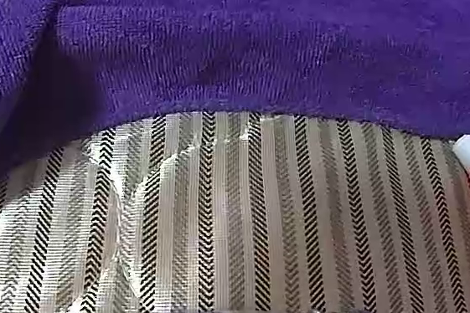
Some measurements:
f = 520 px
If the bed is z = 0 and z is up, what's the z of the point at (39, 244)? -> About 0.000 meters
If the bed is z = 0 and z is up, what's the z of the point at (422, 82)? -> About 0.026 meters
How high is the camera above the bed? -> About 0.133 meters
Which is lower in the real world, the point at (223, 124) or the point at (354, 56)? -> The point at (223, 124)
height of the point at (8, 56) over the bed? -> About 0.041 meters
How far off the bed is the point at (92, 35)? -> About 0.035 meters
